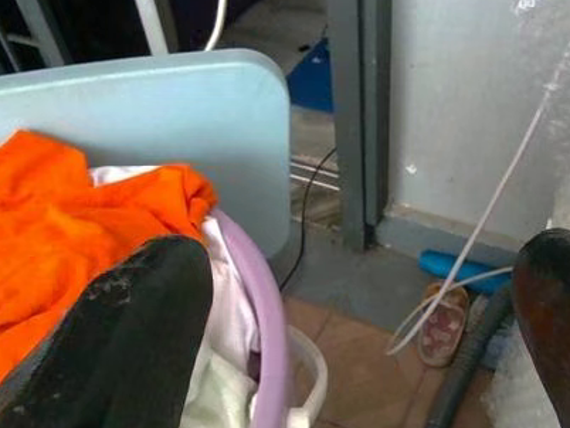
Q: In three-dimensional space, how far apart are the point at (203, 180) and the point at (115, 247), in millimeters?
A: 68 mm or so.
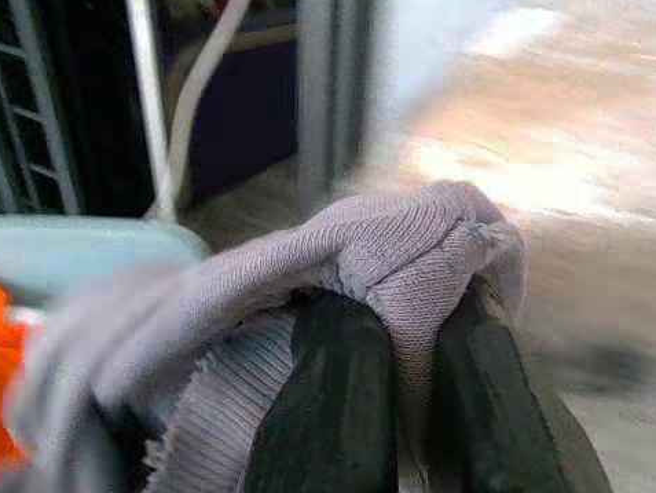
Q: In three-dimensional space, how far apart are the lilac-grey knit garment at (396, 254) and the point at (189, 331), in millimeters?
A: 36 mm or so.
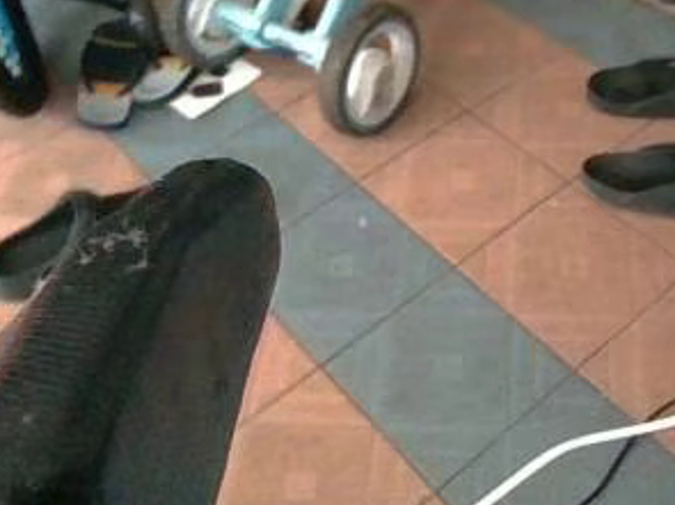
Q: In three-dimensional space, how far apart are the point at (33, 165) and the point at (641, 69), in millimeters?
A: 788 mm or so.
